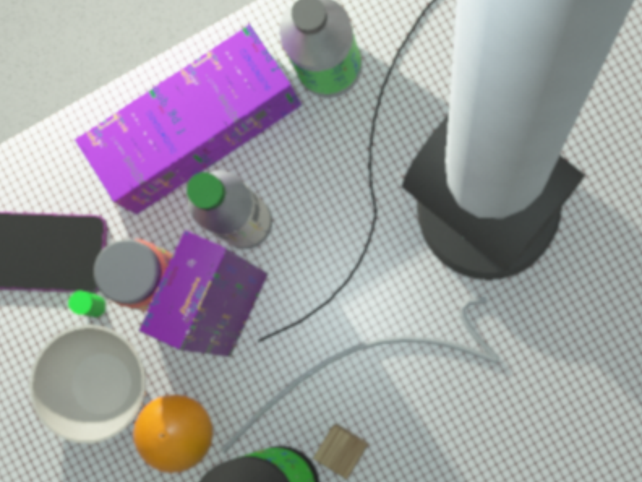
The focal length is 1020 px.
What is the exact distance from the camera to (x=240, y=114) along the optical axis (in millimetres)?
950

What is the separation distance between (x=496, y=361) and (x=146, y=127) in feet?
1.29

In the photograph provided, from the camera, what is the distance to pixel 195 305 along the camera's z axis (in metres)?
0.82

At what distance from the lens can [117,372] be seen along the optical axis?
3.279ft

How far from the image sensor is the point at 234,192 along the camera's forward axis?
87.6cm

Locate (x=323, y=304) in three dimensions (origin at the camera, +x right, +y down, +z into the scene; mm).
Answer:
(2, 61, 983)

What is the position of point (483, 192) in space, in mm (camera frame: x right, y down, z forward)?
(115, -35, 715)

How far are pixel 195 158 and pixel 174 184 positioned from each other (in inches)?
1.76

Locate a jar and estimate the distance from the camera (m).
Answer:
(130,271), 0.875 m

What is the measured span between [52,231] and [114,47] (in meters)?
0.94

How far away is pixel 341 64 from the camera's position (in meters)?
0.93

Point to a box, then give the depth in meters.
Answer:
[188, 120], 0.956 meters

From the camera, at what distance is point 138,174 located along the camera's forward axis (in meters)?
0.95

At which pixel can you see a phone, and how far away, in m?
(23, 250), 1.025 m

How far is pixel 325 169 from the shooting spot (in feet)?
3.30

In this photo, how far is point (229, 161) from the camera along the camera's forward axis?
40.12 inches
